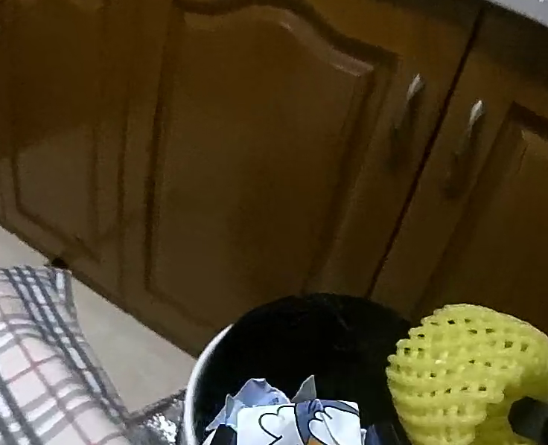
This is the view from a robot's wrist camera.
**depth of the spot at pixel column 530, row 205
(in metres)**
Around 0.452 metres.

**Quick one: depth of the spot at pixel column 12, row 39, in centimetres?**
79.1 centimetres or so.

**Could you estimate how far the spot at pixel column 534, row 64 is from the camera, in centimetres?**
Roughly 39.6 centimetres.

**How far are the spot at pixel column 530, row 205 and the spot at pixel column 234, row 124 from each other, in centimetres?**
Approximately 38.2 centimetres.

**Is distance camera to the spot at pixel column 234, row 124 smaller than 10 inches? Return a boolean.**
false

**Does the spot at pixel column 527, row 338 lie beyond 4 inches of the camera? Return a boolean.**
true

